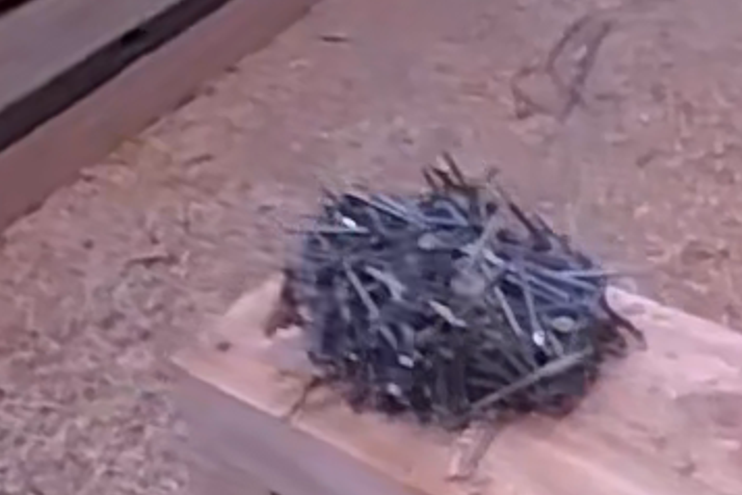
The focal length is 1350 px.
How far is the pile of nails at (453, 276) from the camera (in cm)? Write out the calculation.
Opposite edges: (267, 332), (640, 332)
True size ≈ 9.6 cm
Size in pixels = 640 − 267 = 373 px
Depth = focal length × true size ÷ size in pixels = 1350 × 9.6 ÷ 373 = 34.7 cm
